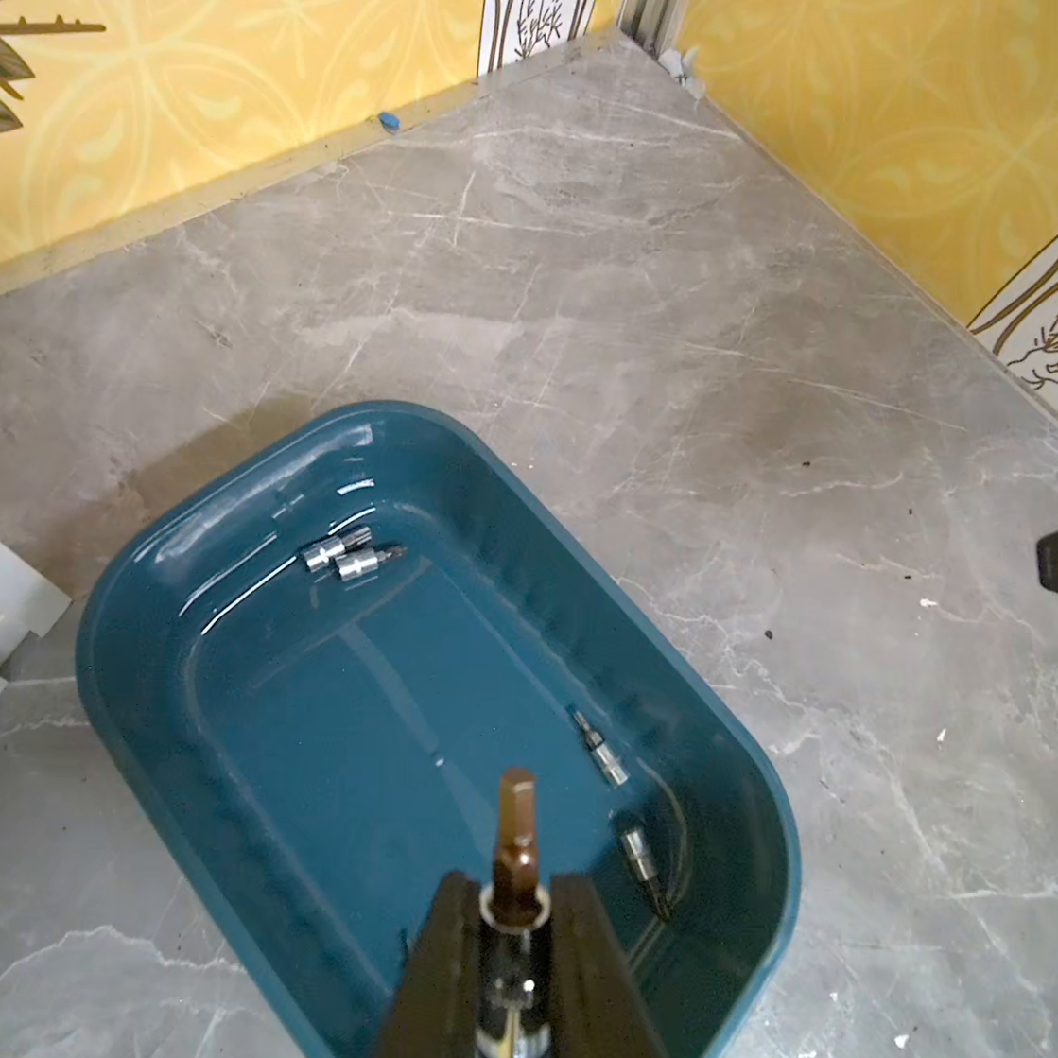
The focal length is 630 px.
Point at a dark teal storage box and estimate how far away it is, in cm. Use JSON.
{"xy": [378, 749], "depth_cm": 26.7}
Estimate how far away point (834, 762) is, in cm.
30.3
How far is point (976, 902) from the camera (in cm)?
28.9
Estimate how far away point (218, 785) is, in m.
0.24
